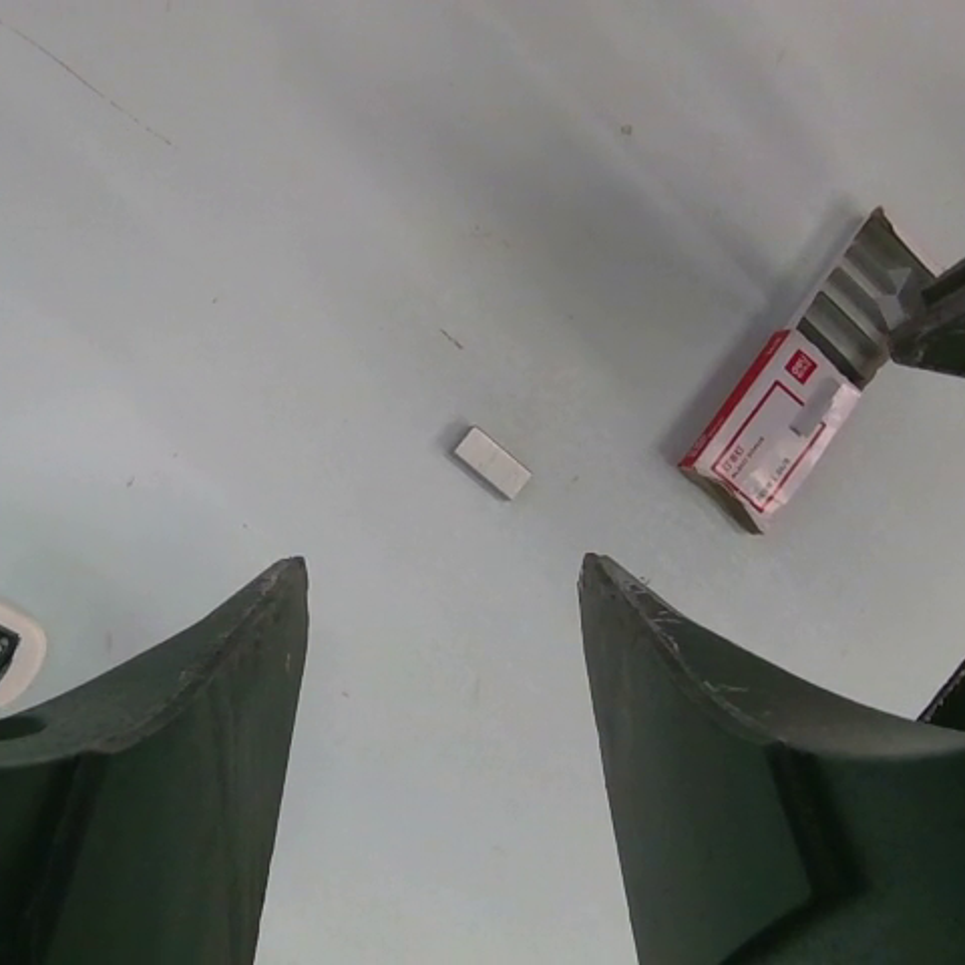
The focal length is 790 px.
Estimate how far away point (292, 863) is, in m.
0.263
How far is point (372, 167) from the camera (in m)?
0.273
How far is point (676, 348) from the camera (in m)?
0.298
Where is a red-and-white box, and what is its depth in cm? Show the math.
Position in the image: (781, 417)
Opposite edges: (721, 499), (825, 356)
Span in the image = sqrt((825 - 721)**2 + (499 - 356)**2) = 177 px
True span ~ 6.9 cm
Distance from the camera = focal length * true span / span in the image = 790 * 6.9 / 177 = 30.8 cm
